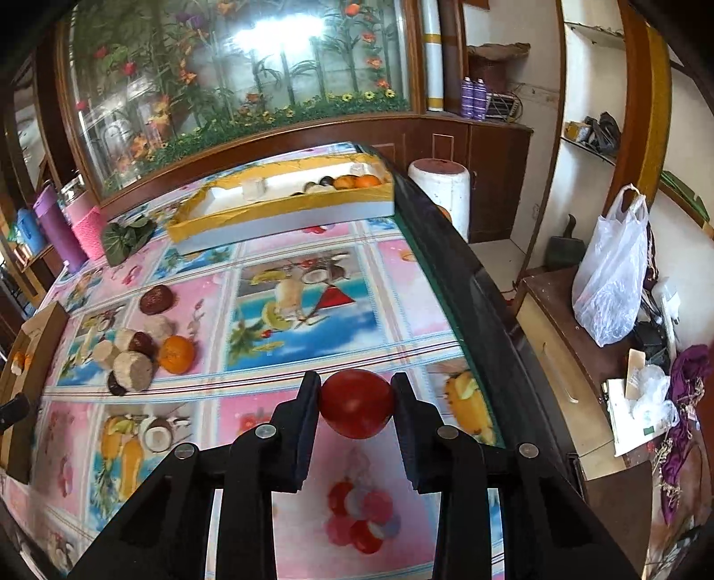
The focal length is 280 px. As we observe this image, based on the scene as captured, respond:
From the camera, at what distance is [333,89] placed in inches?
39.08

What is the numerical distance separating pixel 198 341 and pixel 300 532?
176 millimetres

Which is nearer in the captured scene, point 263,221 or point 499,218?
point 263,221

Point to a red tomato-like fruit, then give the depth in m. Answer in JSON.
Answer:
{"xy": [357, 402], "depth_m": 0.103}

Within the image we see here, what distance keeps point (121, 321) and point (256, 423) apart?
0.239 meters

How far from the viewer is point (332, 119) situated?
1047 mm

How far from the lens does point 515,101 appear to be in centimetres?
93.3

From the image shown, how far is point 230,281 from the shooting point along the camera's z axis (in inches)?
10.38

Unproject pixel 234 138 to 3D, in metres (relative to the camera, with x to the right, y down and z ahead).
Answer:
(-0.563, -0.801, 1.032)

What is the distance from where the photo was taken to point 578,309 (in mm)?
620

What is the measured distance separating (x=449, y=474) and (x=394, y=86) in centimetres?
145.5

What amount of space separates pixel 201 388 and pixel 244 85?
1.359 metres

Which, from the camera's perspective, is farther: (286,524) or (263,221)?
(263,221)

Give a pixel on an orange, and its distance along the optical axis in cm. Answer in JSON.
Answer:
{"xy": [176, 354], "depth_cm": 17.9}

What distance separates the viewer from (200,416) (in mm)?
165

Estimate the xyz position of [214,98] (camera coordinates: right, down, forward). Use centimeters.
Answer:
(-65.2, -98.9, 88.7)

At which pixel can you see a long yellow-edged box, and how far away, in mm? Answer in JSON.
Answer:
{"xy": [285, 210], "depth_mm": 290}

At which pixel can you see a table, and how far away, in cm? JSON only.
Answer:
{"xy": [402, 286], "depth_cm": 23.4}

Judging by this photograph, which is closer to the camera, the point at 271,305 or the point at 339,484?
the point at 339,484

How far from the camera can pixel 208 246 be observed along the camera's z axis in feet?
1.023

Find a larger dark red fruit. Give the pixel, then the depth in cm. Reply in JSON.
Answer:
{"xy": [156, 298], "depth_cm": 23.2}

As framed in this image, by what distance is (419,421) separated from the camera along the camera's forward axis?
0.086 metres
